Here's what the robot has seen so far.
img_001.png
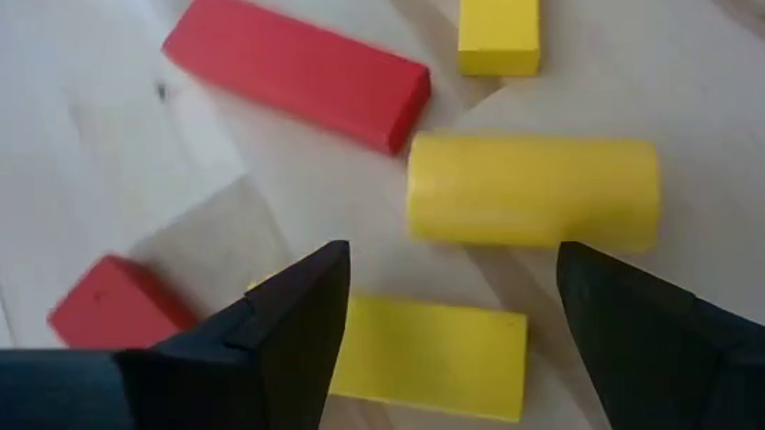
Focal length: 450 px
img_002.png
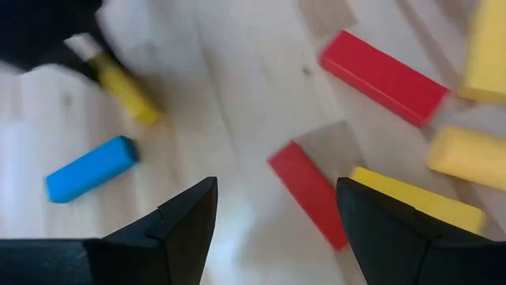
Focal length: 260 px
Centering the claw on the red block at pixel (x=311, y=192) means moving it 27 millimeters to the right and 32 millimeters down.
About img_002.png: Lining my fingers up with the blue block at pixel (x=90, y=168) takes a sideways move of 144 millimeters to the left.
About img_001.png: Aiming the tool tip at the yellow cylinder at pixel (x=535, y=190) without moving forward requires 19 millimeters to the right and 17 millimeters up.
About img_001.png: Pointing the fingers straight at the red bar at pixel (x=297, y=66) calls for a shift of 48 millimeters to the left and 42 millimeters up.
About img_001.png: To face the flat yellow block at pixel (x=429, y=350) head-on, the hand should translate 7 millimeters to the left and 22 millimeters down.
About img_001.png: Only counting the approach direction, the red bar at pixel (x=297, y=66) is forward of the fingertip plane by 51 millimeters.
